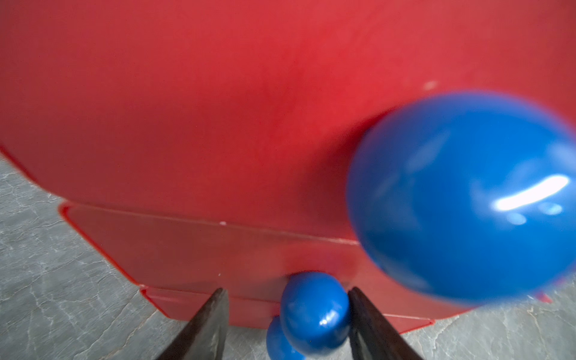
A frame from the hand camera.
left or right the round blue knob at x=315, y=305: Right
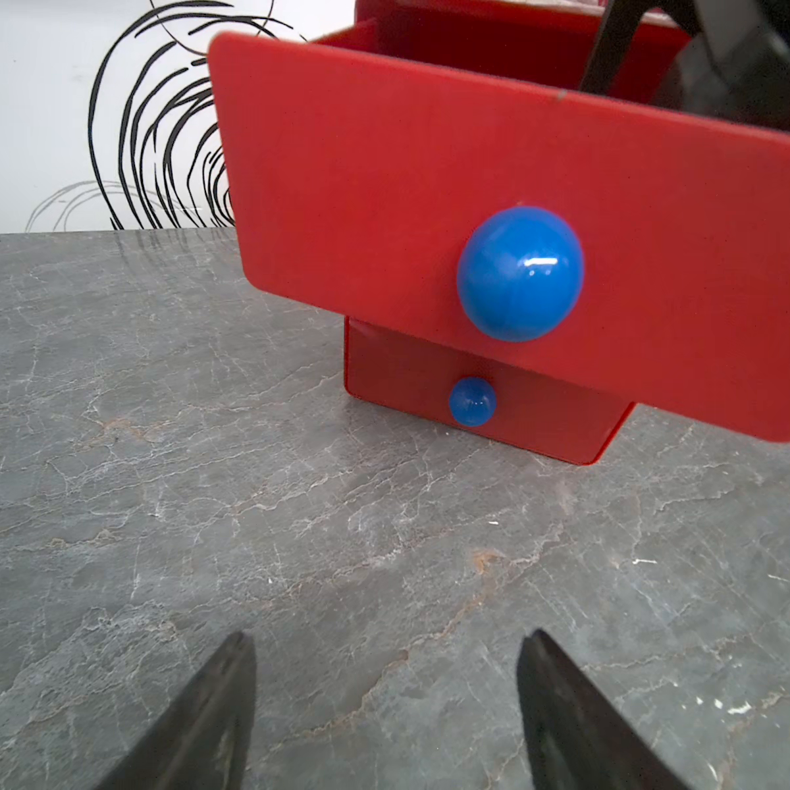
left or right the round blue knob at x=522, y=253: Right
